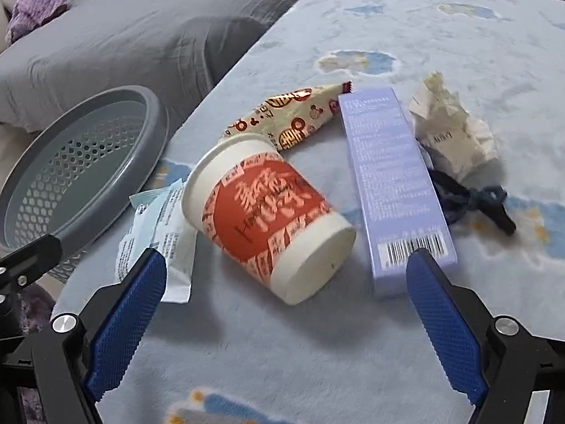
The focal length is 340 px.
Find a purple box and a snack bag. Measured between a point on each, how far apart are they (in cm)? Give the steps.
Purple box: at (393, 181), depth ≈ 18.9 cm
Snack bag: at (290, 120), depth ≈ 27.0 cm
Difference across the image ≈ 7.4 cm
Depth difference = 27.0 − 18.9 = 8.1 cm
Straight-line distance = √(difference across the image² + depth difference²) = √(7.4² + 8.1²) = 11.0 cm
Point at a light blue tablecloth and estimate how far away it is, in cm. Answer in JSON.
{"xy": [561, 320], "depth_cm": 13.2}
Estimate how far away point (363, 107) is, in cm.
23.7
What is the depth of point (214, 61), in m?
0.458
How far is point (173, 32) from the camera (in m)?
0.478
